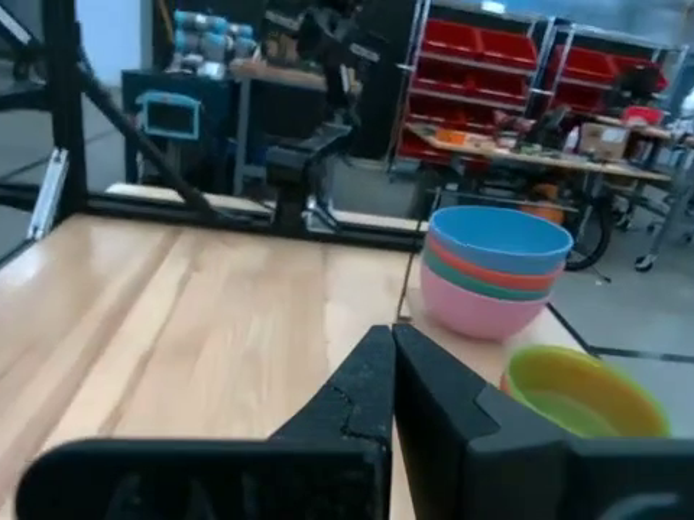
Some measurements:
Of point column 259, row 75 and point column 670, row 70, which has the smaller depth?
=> Point column 259, row 75.
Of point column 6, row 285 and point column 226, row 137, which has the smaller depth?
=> Point column 6, row 285.
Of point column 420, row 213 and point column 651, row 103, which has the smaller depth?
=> Point column 420, row 213.
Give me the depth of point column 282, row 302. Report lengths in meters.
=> 0.62 m.
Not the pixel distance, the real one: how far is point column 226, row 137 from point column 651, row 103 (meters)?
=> 3.93 m.
